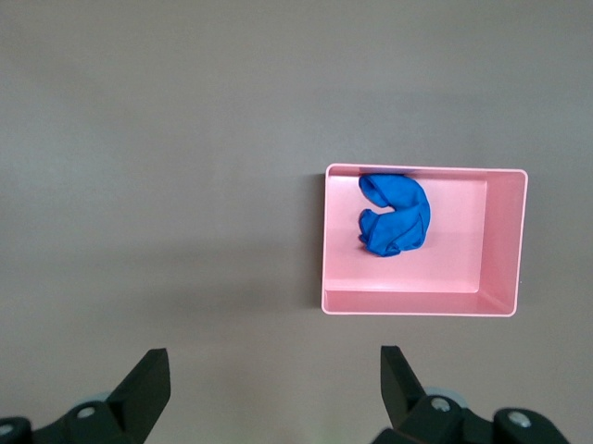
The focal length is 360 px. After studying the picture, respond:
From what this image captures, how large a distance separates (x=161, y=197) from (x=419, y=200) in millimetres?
471

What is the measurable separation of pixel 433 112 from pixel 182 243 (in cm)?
52.6

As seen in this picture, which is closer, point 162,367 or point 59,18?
point 162,367

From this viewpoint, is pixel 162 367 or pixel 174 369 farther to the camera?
pixel 174 369

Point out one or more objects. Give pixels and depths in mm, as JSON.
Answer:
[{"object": "bin", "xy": [500, 246], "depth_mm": 631}, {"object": "cloth", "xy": [395, 215], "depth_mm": 638}]

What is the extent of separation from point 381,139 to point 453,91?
0.158m

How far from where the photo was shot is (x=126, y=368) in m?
0.698

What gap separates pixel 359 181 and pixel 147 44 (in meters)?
0.453

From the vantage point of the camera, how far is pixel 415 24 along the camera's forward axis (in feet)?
2.095

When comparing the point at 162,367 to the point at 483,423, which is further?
the point at 162,367

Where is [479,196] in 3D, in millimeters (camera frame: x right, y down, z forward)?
(341, -51, 673)

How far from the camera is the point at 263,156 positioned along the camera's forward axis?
2.163 feet

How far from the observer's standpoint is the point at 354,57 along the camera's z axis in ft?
2.111

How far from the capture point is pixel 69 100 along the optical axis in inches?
25.35

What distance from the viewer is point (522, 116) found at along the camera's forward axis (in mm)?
658

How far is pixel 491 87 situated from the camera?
652mm

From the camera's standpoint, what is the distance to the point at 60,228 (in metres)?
0.667

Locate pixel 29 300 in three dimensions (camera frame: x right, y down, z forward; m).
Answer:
(-0.517, 0.147, 0.681)
